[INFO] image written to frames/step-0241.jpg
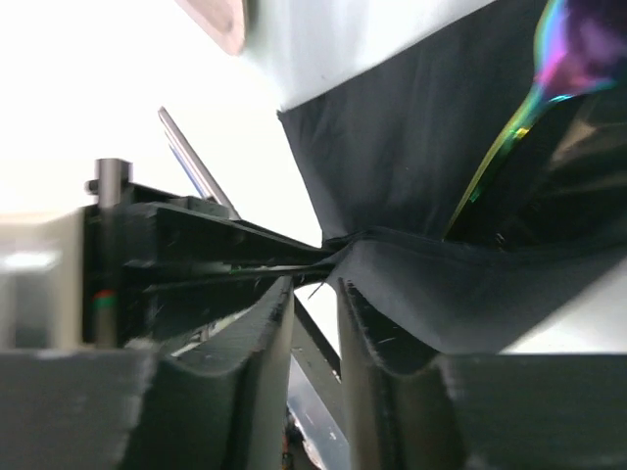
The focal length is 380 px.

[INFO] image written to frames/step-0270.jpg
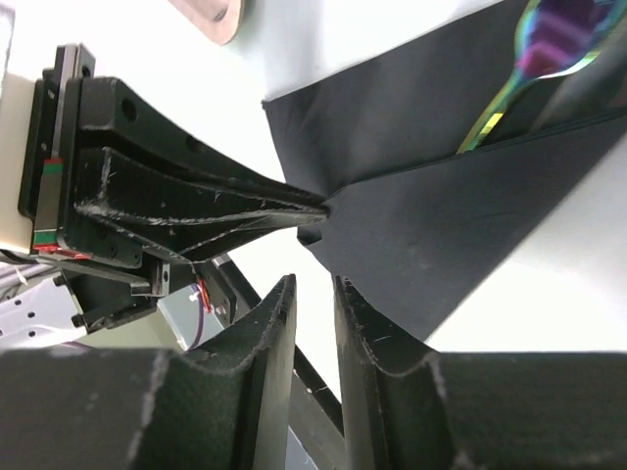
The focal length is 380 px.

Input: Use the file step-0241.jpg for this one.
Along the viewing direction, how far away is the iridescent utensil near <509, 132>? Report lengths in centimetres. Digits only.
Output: 10.6
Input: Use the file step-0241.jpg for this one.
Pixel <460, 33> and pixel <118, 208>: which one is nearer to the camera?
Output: pixel <460, 33>
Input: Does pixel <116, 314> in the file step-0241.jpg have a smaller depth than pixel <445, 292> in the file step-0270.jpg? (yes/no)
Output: Yes.
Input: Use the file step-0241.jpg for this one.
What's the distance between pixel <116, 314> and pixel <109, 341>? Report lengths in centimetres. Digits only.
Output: 0.9
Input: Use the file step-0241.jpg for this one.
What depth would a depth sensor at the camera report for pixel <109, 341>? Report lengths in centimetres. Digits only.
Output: 13.3
